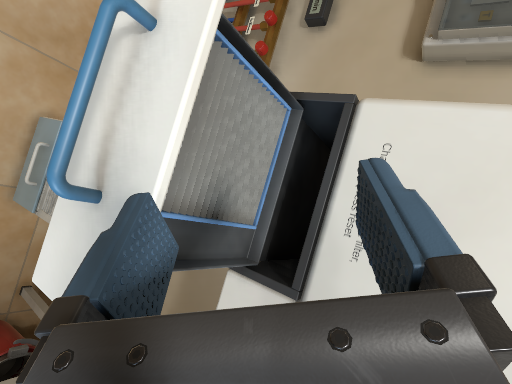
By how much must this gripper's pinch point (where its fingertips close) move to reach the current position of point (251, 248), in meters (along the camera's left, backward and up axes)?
(0.008, -0.342, -0.086)

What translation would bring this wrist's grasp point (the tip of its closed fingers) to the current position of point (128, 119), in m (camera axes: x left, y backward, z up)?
(0.090, -0.069, 0.059)

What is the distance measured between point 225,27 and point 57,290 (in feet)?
0.938

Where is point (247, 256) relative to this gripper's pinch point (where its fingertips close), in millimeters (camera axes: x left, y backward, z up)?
(15, -343, -99)

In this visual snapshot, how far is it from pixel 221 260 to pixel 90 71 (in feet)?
0.964

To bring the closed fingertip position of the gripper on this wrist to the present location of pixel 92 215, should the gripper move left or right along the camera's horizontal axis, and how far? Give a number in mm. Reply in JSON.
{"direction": "left", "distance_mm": 116}

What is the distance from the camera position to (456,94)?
647 mm

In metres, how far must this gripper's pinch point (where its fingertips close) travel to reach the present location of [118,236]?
0.058

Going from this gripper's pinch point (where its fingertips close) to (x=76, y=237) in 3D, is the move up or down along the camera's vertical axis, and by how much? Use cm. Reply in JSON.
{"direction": "down", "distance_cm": 2.5}

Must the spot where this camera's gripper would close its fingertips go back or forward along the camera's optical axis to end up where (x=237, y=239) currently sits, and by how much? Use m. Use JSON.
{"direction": "forward", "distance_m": 0.308}

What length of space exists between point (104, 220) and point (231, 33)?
23.6 centimetres

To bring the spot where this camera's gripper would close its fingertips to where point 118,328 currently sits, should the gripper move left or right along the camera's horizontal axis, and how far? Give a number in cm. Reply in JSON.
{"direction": "left", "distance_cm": 3.3}

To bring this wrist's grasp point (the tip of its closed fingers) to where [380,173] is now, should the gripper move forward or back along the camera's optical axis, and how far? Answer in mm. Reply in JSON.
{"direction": "back", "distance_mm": 27}

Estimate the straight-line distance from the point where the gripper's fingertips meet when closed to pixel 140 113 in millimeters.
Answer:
119

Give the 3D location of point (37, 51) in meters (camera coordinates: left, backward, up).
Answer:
(0.793, -1.034, 0.510)

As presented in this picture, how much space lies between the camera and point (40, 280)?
0.221 m

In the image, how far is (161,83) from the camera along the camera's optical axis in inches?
7.42

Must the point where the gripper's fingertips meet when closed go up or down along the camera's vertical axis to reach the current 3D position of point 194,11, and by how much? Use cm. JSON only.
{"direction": "up", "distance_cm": 12.5}

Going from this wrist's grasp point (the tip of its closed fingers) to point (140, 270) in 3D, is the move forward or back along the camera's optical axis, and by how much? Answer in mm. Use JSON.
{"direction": "back", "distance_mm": 22}

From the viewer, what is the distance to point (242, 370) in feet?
0.182
